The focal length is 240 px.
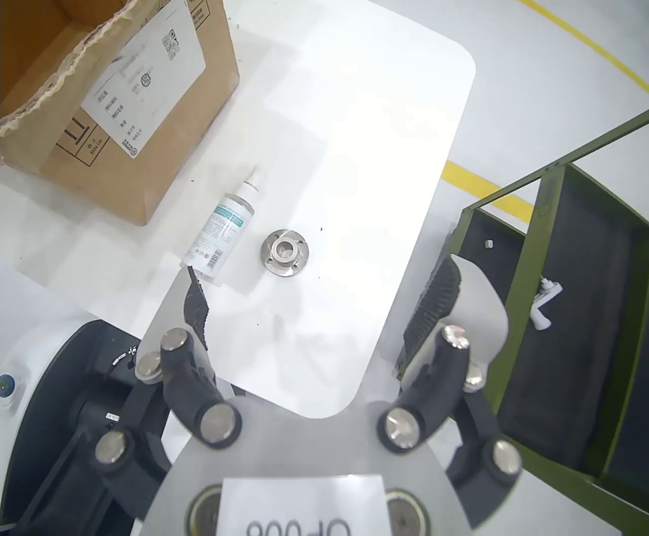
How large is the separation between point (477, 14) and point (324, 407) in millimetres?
2012

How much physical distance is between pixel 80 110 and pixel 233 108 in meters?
0.198

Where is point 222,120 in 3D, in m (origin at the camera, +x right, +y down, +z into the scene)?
(-0.124, -0.187, 0.317)

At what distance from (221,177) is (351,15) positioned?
339mm

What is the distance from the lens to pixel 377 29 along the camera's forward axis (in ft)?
1.179

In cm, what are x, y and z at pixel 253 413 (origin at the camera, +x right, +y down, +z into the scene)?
(-1.6, 3.9, 6.2)

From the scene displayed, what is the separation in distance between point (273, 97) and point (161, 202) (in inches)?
8.03

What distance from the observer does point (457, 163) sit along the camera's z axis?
1.048 meters

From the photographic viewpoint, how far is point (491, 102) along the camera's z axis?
111.8 cm

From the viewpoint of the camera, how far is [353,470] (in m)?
0.052

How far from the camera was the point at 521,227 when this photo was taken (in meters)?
1.023

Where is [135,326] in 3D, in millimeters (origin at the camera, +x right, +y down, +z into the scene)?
(-205, 74, 271)

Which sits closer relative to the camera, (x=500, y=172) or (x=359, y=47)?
(x=359, y=47)

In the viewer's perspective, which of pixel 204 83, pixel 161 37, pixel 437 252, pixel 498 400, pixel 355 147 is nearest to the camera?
pixel 161 37

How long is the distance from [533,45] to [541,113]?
47.8 centimetres

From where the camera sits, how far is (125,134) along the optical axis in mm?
203

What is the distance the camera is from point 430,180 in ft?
1.083

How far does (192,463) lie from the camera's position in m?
0.054

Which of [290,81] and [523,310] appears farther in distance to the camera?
[523,310]

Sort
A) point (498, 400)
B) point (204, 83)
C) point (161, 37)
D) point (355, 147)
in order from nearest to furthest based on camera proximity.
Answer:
point (161, 37) < point (204, 83) < point (355, 147) < point (498, 400)

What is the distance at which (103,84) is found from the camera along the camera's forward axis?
0.164 m

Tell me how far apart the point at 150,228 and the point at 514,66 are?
1.839 m
